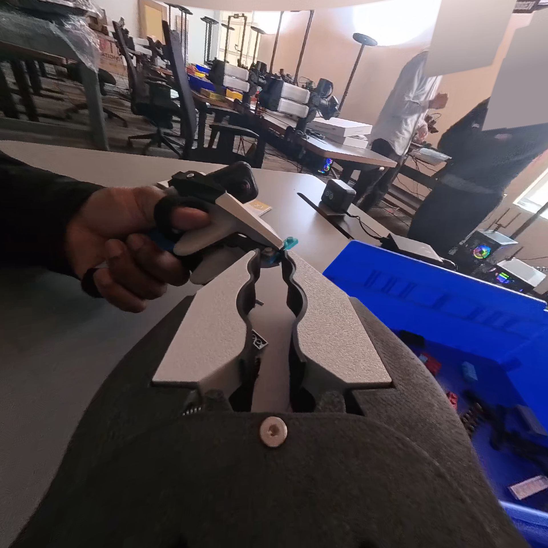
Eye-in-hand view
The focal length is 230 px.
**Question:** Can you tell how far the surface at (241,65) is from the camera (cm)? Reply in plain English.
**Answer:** It's 488.6 cm away.

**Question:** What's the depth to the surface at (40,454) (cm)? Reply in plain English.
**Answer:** Looks like 14.4 cm.

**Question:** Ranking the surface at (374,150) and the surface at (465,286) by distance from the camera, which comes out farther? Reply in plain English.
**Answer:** My answer is the surface at (374,150).

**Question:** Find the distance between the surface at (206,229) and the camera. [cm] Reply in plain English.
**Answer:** The camera is 17.1 cm from the surface at (206,229).

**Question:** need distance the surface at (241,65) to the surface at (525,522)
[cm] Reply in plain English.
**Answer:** Roughly 664.8 cm.

